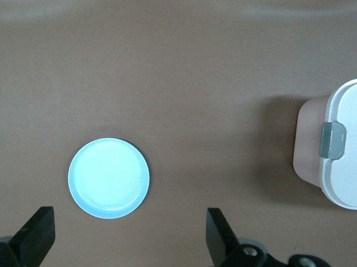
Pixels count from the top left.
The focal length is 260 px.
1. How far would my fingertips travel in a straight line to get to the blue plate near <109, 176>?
44.8 centimetres
